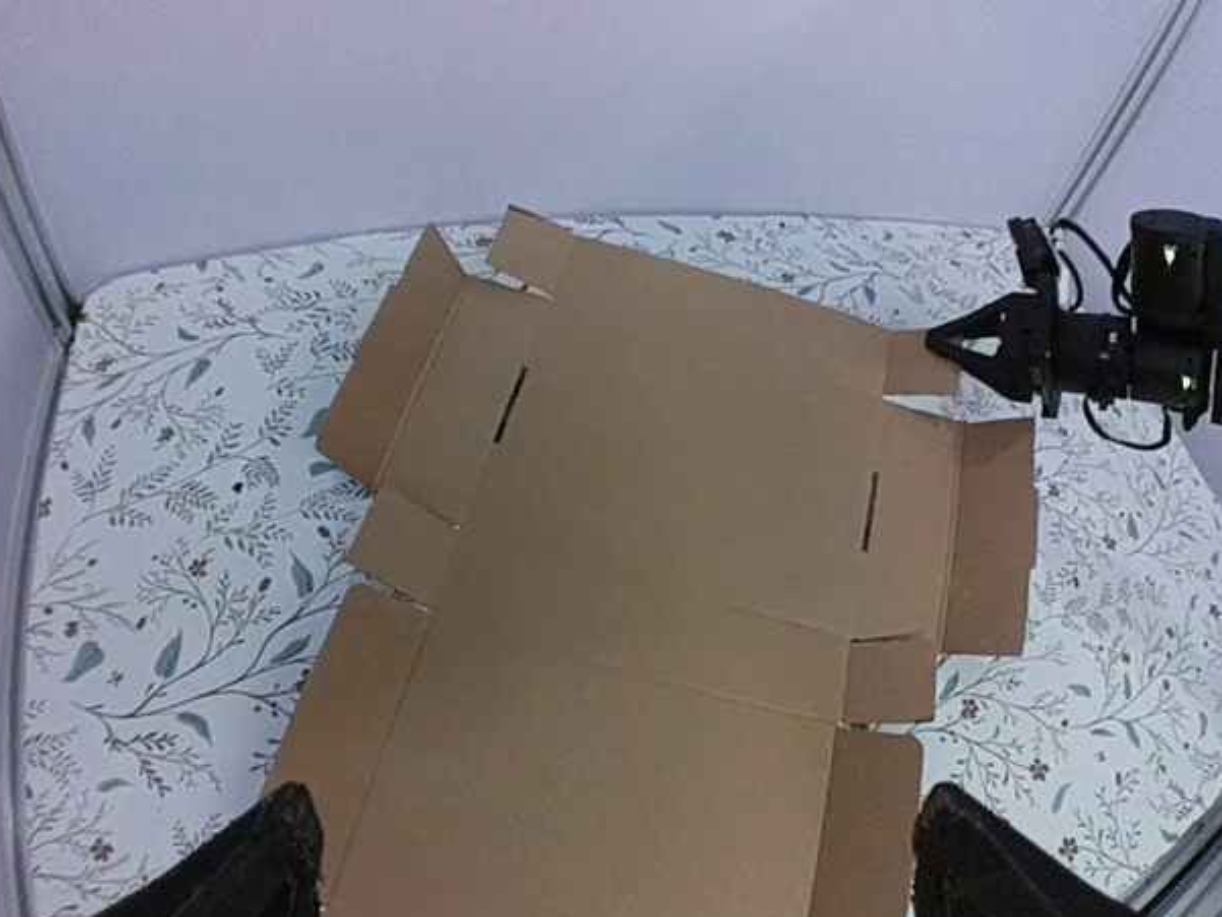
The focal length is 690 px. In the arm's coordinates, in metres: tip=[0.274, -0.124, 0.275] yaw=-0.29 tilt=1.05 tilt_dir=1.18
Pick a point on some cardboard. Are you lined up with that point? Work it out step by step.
Cardboard: pixel (669, 547)
Where the gripper would land if it went straight down: (519, 876)
Offset right in the picture ≈ 0.074 m
Offset up in the picture ≈ 0.185 m
Picture right, in the arm's axes = (cos(yaw), sin(yaw)) = (cos(-0.29), sin(-0.29)) = (0.958, -0.286)
Picture up, in the arm's axes = (-sin(yaw), cos(yaw)) = (0.286, 0.958)
Move = offset right × picture right + offset up × picture up = 0.074 × (0.958, -0.286) + 0.185 × (0.286, 0.958) = (0.124, 0.156) m
New position = tip + move = (0.274, -0.124) + (0.124, 0.156) = (0.398, 0.032) m
Length of the move = √(0.124² + 0.156²) = 0.199 m
Lined up (within 0.02 m)? 0.199 ≥ 0.02, so no
